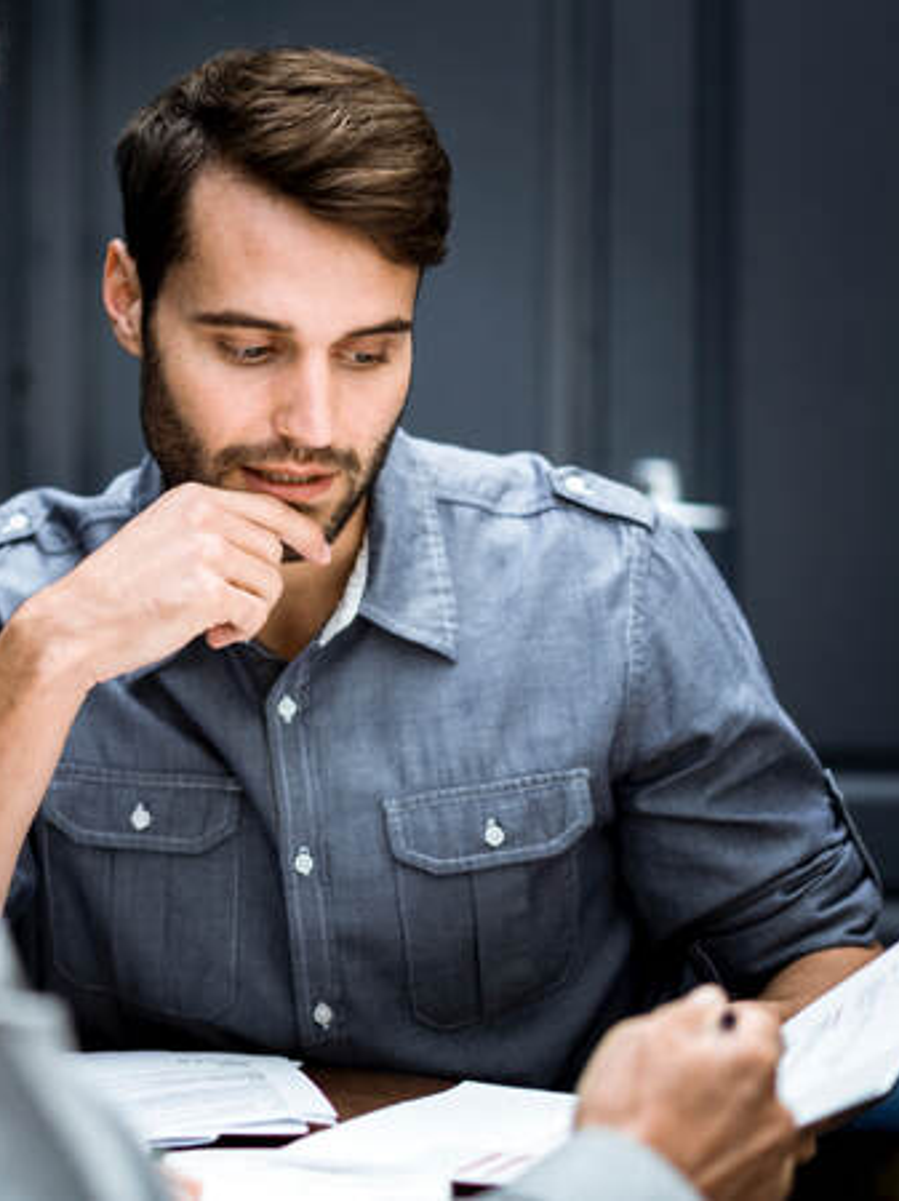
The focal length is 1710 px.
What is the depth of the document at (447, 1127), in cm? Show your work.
Endpoints: (285, 1151), (574, 1100)
True size ~ 17.4 cm
Apparent size = sqrt((574 - 285)**2 + (1151 - 1100)**2) = 293 px
Distance from the camera = focal length * true size / apparent size = 1710 * 17.4 / 293 = 101.5 cm
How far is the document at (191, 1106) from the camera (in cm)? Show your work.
Endpoints: (109, 1098), (328, 1098)
True size ~ 14.5 cm
Apparent size = 328 - 109 = 219 px
Distance from the camera = focal length * true size / apparent size = 1710 * 14.5 / 219 = 113.2 cm
